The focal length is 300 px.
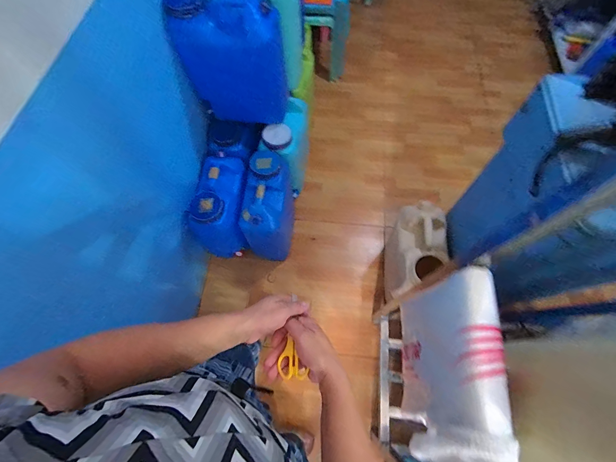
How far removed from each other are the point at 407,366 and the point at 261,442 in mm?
469

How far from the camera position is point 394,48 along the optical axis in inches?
90.83

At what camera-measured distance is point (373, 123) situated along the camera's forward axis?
1955 millimetres

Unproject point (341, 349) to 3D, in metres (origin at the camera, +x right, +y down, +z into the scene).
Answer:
(0.150, 0.526, 1.345)

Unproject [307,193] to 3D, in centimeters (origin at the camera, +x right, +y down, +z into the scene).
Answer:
(-0.4, -20.6, 166.6)

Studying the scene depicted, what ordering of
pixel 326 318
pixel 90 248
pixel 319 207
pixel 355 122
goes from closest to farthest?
pixel 90 248 < pixel 326 318 < pixel 319 207 < pixel 355 122

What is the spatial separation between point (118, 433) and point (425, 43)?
2.853 m

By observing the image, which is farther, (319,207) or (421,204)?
(319,207)

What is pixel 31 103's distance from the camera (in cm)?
50.5

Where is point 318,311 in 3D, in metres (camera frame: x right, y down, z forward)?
(0.049, 0.378, 1.421)

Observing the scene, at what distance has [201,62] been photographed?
960mm

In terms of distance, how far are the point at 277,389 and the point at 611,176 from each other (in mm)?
1205

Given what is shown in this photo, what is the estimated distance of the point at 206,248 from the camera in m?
1.205

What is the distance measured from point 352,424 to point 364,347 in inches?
39.06

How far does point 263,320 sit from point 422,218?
82.2 centimetres

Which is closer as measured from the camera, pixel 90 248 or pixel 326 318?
pixel 90 248

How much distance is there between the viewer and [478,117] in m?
1.840

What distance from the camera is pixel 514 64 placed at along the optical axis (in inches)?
82.61

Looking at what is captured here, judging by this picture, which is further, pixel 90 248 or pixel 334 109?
pixel 334 109

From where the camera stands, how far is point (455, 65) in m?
2.187

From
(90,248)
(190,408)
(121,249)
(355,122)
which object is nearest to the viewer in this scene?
(190,408)

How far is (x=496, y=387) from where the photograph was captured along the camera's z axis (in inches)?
16.70

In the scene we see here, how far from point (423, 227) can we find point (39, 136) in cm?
105.9
